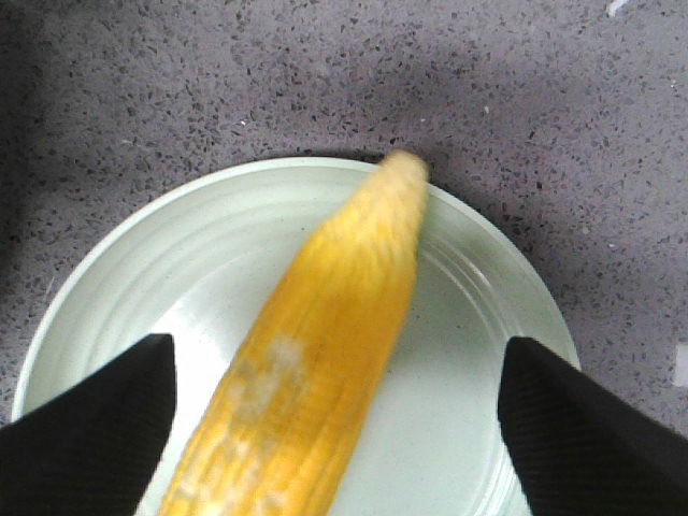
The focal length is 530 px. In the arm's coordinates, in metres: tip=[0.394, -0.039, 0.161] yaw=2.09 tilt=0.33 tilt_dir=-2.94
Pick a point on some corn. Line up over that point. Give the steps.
Corn: at (269, 450)
Going straight down, the gripper lands at: (324, 328)
Error right in the picture ≈ -0.016 m
Error up in the picture ≈ -0.039 m
Picture right, in the arm's axes = (cos(yaw), sin(yaw)) = (cos(2.09), sin(2.09)) = (-0.496, 0.868)
Picture up, in the arm's axes = (-sin(yaw), cos(yaw)) = (-0.868, -0.496)
Move = error right * picture right + error up * picture up = -0.016 * (-0.496, 0.868) + (-0.039) * (-0.868, -0.496) = (0.042, 0.005) m
Target = tip + move = (0.394, -0.039) + (0.042, 0.005) = (0.436, -0.034) m
Length of the move = sqrt(0.042^2 + 0.005^2) = 0.042 m
Lined up before the move (within 0.02 m)? 0.042 >= 0.02, so no
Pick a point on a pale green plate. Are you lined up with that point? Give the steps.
Pale green plate: at (189, 268)
Going straight down, the gripper lands at: (324, 328)
Error right in the picture ≈ -0.047 m
Error up in the picture ≈ 0.015 m
Picture right, in the arm's axes = (cos(yaw), sin(yaw)) = (cos(2.09), sin(2.09)) = (-0.496, 0.868)
Picture up, in the arm's axes = (-sin(yaw), cos(yaw)) = (-0.868, -0.496)
Move = error right * picture right + error up * picture up = -0.047 * (-0.496, 0.868) + 0.015 * (-0.868, -0.496) = (0.010, -0.048) m
Target = tip + move = (0.394, -0.039) + (0.010, -0.048) = (0.404, -0.087) m
Length of the move = sqrt(0.010^2 + (-0.048)^2) = 0.049 m
Lined up (within 0.02 m)? 0.049 >= 0.02, so no
